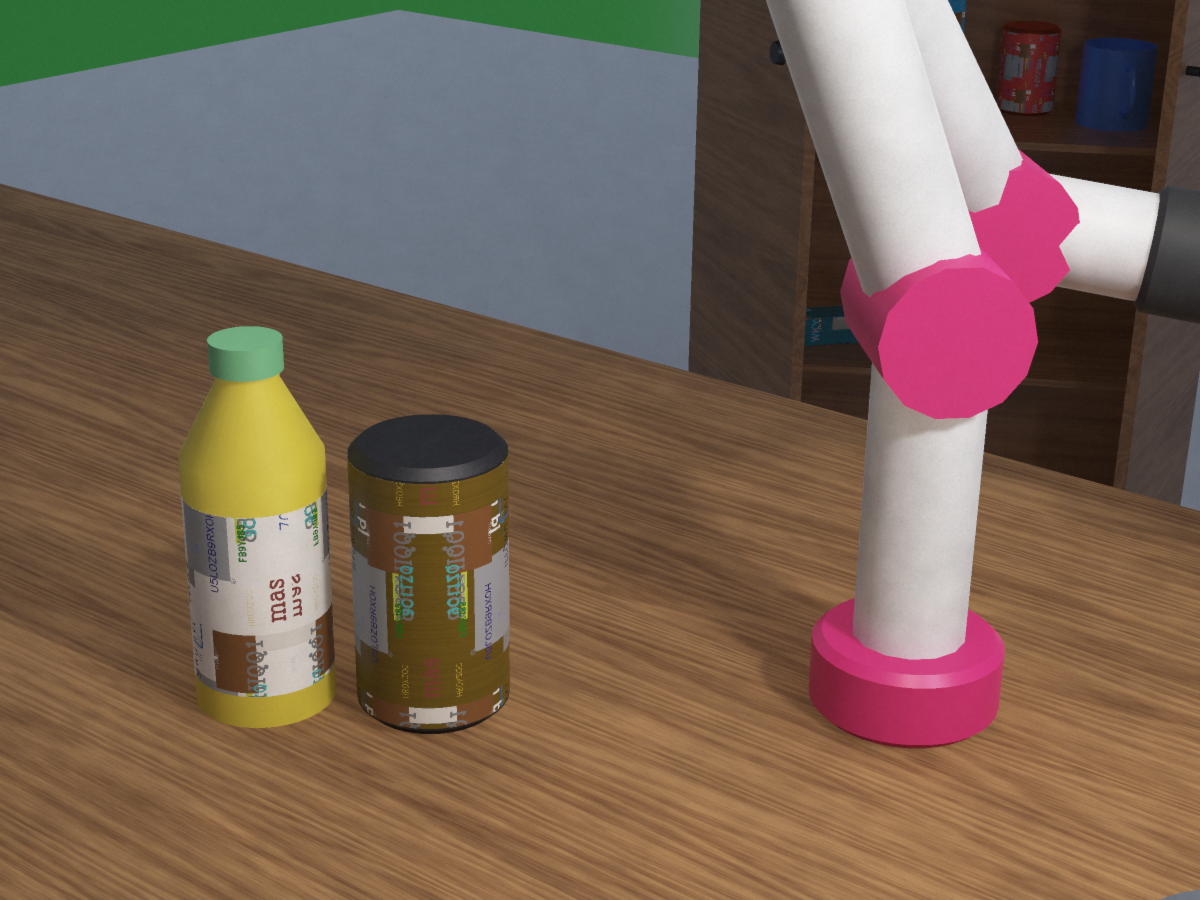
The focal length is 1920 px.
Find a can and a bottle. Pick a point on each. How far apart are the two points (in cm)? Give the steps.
Can: at (430, 571), depth ≈ 77.3 cm
Bottle: at (257, 541), depth ≈ 77.7 cm
Gap across the image ≈ 7.1 cm
Depth gap = 77.7 - 77.3 = 0.4 cm
Distance = √(gap across the image² + depth gap²) = √(7.1² + 0.4²) = 7.1 cm
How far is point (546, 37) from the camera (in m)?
6.177
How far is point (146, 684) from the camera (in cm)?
84.3
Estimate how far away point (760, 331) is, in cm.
227.4
